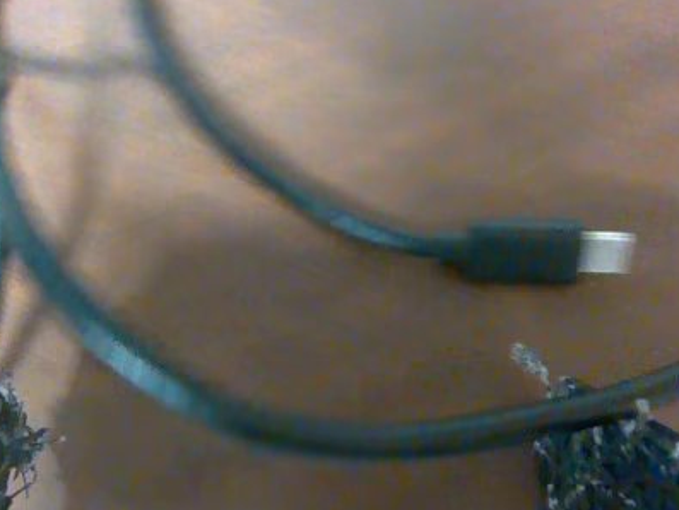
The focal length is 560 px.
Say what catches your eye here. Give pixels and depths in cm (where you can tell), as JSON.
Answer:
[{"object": "black cable", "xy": [293, 433]}, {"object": "plug", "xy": [549, 254], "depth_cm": 10.4}]

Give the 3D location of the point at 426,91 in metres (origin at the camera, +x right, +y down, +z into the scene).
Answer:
(0.018, -0.035, 0.120)

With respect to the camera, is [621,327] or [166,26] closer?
[621,327]

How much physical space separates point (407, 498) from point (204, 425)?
3.8cm

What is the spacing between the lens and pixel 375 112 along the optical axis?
0.119m

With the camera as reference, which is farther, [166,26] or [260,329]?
[166,26]

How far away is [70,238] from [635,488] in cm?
10.8

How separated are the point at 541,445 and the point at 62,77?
0.420 ft

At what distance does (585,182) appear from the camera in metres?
0.113

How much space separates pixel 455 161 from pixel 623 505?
0.065 m

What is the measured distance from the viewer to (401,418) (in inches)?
4.02

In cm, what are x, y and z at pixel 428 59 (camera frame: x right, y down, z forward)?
(1.9, -4.2, 12.2)

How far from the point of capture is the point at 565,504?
94 mm

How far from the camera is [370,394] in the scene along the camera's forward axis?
10.3 cm

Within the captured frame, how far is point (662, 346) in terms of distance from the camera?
10.4 cm

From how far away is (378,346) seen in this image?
4.16 inches

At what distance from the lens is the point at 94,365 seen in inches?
4.18
